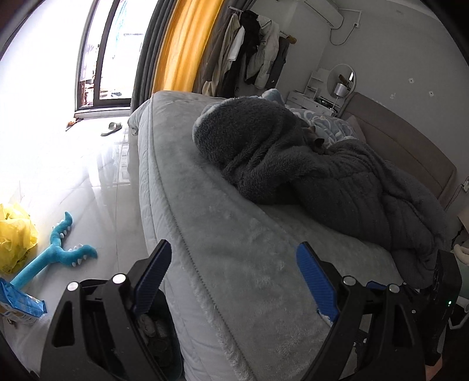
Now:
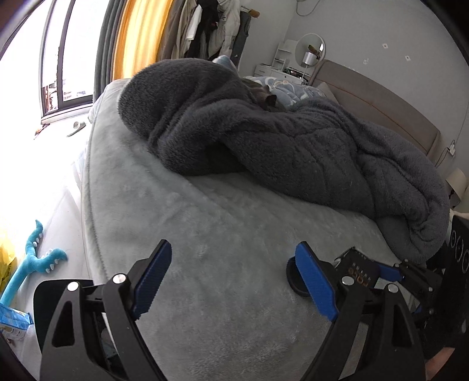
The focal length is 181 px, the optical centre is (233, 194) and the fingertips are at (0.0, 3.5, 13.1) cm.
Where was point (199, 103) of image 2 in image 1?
[277, 145]
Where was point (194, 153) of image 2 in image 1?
[272, 188]
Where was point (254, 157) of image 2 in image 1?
[314, 197]
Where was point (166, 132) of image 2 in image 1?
[247, 165]
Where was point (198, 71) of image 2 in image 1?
[275, 115]
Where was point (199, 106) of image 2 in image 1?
[278, 149]
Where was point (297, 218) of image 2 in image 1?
[336, 245]
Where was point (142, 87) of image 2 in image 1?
[227, 120]
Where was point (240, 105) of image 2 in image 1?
[309, 153]
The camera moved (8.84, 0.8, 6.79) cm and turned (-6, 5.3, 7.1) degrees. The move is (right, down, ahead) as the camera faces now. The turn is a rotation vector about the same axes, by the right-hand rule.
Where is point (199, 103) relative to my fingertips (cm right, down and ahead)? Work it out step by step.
In image 1: (277, 145)
Lens distortion: too large to triangulate
Depth by eye: about 24.1 cm
Right of the camera: about -5.0 cm
Down from the camera: about -13.6 cm
From the fingertips = (right, down, depth) - fingertips = (-5.0, -13.6, 24.1) - (0.0, 3.5, 13.1) = (-5.0, -17.1, 11.0) cm
If I closed now, would that point be between the fingertips? no
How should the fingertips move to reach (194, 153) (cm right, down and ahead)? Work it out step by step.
In image 1: (272, 188)
Lens distortion: small
With the camera's turn undone = (272, 188) rotated by (6, -5.3, -7.1) degrees = (253, 165)
Shift in x = 253 - 194 = 59 px
Pixels from centre = 253 - 233 = 20 px
Depth = (focal length * move right - pixels from centre * move ahead) / shift = (181 * 8.84 - 20 * 6.79) / 59 = (1600.04 - 135.8) / 59 = 1464.24 / 59 = 24.8 cm
Right of the camera: about -5.4 cm
Down from the camera: about -5.8 cm
From the fingertips = (right, down, depth) - fingertips = (-5.4, -5.8, 24.8) - (0.0, 3.5, 13.1) = (-5.4, -9.3, 11.7) cm
If I closed now, would that point be between the fingertips? no
